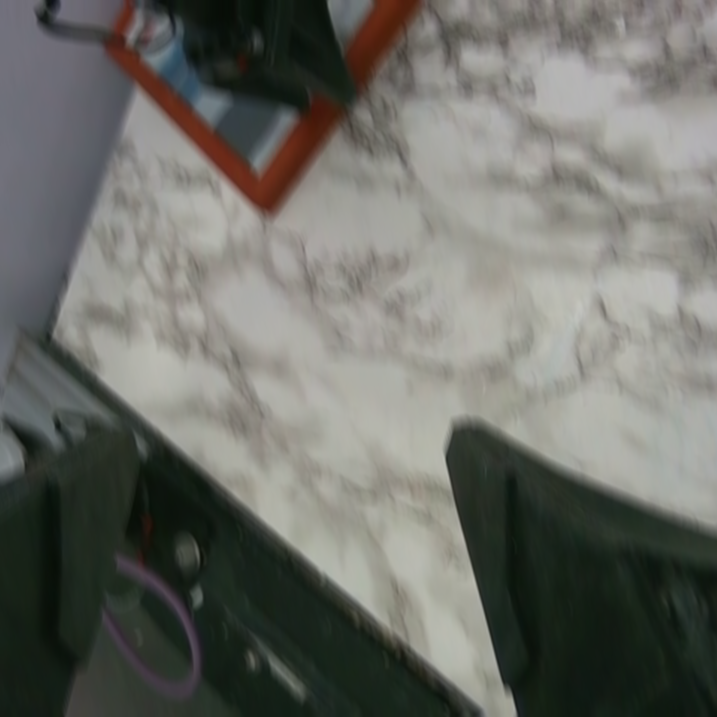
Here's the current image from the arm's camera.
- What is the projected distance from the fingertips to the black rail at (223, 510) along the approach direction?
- 13.7 centimetres
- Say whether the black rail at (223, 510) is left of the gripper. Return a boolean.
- True
